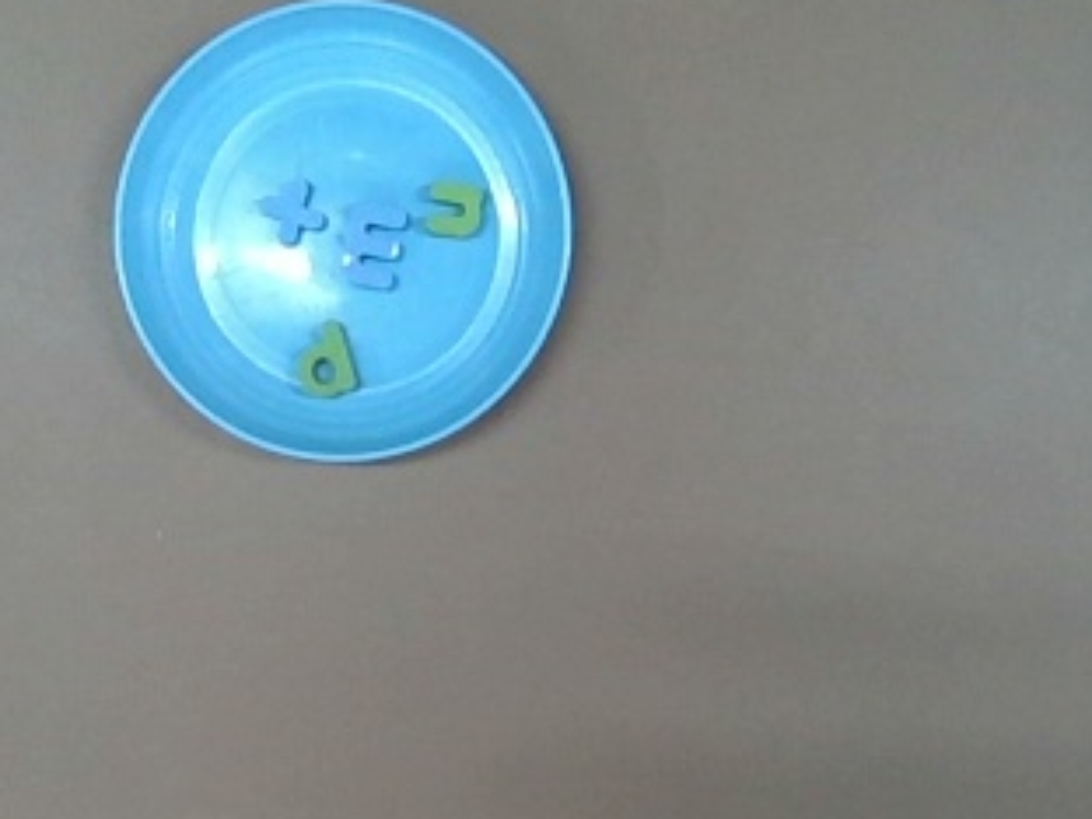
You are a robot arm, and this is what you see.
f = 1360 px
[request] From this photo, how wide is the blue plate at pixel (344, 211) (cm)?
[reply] 19.8 centimeters
